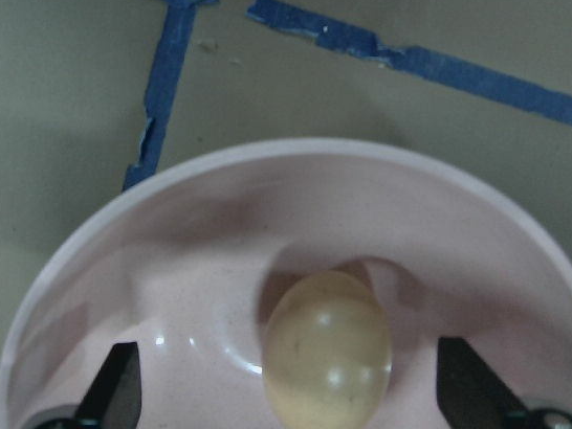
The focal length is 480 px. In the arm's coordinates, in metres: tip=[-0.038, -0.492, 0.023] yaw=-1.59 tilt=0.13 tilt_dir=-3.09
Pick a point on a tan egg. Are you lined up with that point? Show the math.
Tan egg: pixel (328, 350)
Where the gripper would land: (284, 353)
Gap right in the picture ≈ 0.012 m
Gap up in the picture ≈ 0.008 m
Picture right, in the arm's axes = (cos(yaw), sin(yaw)) = (cos(-1.59), sin(-1.59)) = (-0.019, -1.000)
Picture up, in the arm's axes = (-sin(yaw), cos(yaw)) = (1.000, -0.019)
Move = gap right × picture right + gap up × picture up = 0.012 × (-0.019, -1.000) + 0.008 × (1.000, -0.019) = (0.008, -0.012) m
Target = tip + move = (-0.038, -0.492) + (0.008, -0.012) = (-0.030, -0.504) m
Length of the move = √(0.008² + (-0.012)²) = 0.014 m
Lined up (within 0.02 m)? 0.014 < 0.02, so yes
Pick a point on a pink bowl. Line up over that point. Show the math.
Pink bowl: pixel (170, 240)
Where the gripper would land: (284, 353)
Gap right in the picture ≈ -0.038 m
Gap up in the picture ≈ 0.036 m
Picture right, in the arm's axes = (cos(yaw), sin(yaw)) = (cos(-1.59), sin(-1.59)) = (-0.019, -1.000)
Picture up, in the arm's axes = (-sin(yaw), cos(yaw)) = (1.000, -0.019)
Move = gap right × picture right + gap up × picture up = -0.038 × (-0.019, -1.000) + 0.036 × (1.000, -0.019) = (0.037, 0.037) m
Target = tip + move = (-0.038, -0.492) + (0.037, 0.037) = (-0.001, -0.455) m
Length of the move = √(0.037² + 0.037²) = 0.052 m
Lined up before the move (within 0.02 m)? 0.052 ≥ 0.02, so no
